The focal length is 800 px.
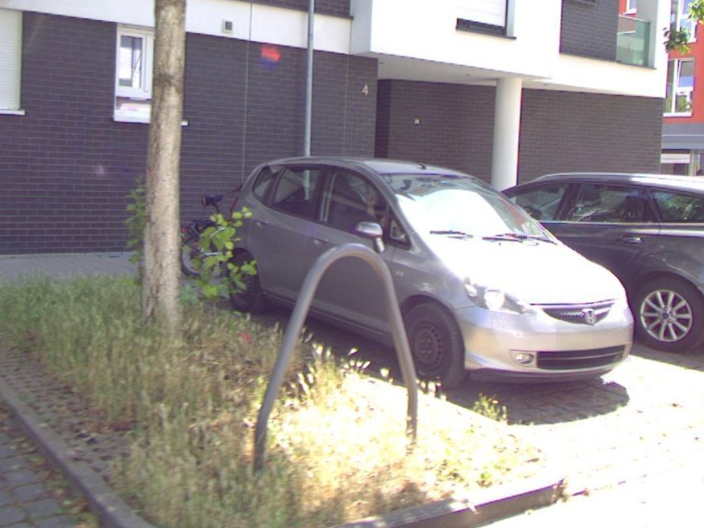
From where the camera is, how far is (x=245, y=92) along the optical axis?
11.7m

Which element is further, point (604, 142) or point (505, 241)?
point (604, 142)

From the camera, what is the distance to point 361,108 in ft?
43.2

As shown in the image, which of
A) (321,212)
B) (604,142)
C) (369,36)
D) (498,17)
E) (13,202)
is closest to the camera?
(321,212)

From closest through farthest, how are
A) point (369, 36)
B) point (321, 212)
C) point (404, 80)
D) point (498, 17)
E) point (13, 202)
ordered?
point (321, 212)
point (13, 202)
point (369, 36)
point (498, 17)
point (404, 80)

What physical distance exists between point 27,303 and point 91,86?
4836 millimetres

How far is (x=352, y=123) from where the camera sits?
42.9 feet

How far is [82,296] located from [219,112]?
6.05 meters

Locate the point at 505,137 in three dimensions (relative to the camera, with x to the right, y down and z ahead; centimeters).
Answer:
(286, -233, 1555)

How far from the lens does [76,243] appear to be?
33.7ft

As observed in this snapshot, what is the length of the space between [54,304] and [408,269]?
265 cm

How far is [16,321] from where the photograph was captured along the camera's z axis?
5793 mm

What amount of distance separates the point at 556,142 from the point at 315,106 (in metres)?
7.02

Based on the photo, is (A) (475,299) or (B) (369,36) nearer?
(A) (475,299)

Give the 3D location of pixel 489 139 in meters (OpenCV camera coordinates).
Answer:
(2.58, -2.30, 15.65)

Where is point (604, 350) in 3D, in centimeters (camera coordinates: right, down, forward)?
(169, 55, 585)

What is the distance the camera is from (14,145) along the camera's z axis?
9.58 m

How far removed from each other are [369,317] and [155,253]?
168 centimetres

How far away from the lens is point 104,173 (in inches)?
412

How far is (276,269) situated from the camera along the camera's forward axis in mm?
6962

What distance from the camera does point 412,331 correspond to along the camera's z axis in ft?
18.7

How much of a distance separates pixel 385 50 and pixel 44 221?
6063 millimetres

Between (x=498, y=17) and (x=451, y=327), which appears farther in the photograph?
(x=498, y=17)
